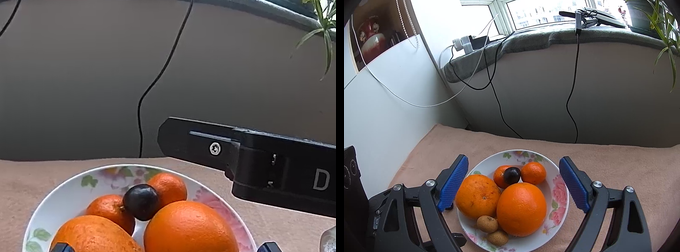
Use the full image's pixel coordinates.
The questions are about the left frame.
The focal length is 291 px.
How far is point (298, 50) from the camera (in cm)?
45.3
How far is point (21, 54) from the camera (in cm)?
32.5
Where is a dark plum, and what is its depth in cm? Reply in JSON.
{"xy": [141, 203], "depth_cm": 21.0}
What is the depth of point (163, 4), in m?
0.344
